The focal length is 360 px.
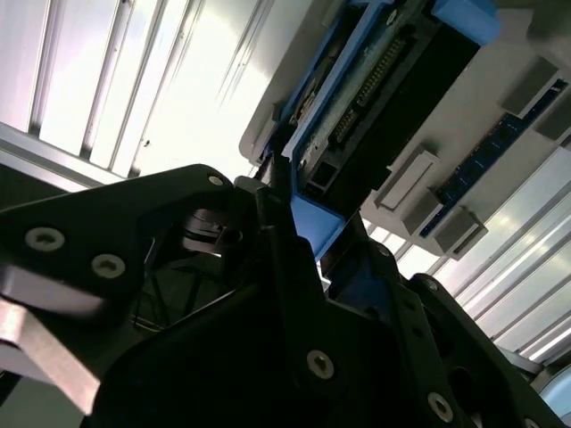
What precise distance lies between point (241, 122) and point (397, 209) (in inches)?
5.52

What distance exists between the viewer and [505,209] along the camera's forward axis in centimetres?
30.0

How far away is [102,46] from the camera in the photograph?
0.792 ft

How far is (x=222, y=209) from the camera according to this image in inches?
4.28

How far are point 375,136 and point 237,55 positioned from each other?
172 mm

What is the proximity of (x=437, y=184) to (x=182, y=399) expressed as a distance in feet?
0.88

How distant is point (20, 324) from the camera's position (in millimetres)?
61

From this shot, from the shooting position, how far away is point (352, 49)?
130 millimetres

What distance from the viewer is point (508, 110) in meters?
0.24

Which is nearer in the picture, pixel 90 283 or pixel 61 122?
pixel 90 283

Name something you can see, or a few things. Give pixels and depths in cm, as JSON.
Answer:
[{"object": "disk", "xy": [384, 80], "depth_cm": 10.3}]

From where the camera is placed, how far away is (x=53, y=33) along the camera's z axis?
0.780 feet

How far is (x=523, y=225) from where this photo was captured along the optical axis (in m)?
0.31

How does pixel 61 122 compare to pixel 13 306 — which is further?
pixel 61 122

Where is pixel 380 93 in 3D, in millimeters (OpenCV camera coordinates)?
(28, -35, 104)

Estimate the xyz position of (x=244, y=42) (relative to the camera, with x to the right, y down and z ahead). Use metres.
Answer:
(-0.027, -0.115, 0.239)

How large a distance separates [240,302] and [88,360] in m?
0.03

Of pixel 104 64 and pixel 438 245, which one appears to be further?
pixel 438 245
